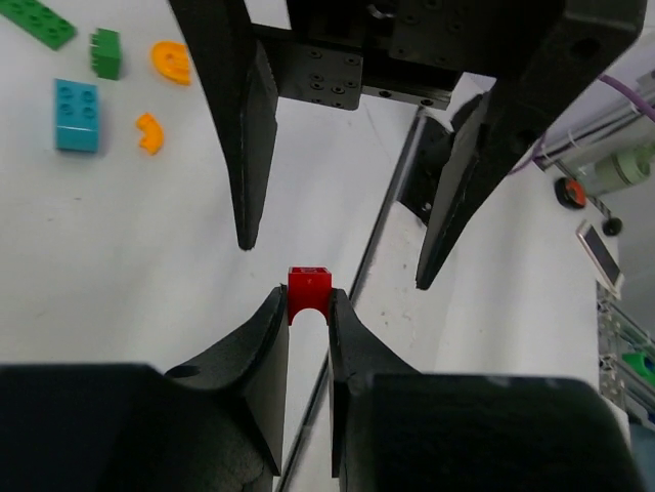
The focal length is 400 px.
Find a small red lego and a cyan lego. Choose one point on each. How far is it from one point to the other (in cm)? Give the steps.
Small red lego: pixel (308, 282), depth ≈ 14.1 cm
Cyan lego: pixel (78, 113), depth ≈ 32.8 cm
Offset across the image ≈ 23.5 cm
Depth offset = 32.8 - 14.1 = 18.7 cm
Straight-line distance = √(offset across the image² + depth offset²) = √(23.5² + 18.7²) = 30.0 cm
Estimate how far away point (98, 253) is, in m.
0.34
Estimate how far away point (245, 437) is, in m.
0.06
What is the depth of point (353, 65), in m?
0.16
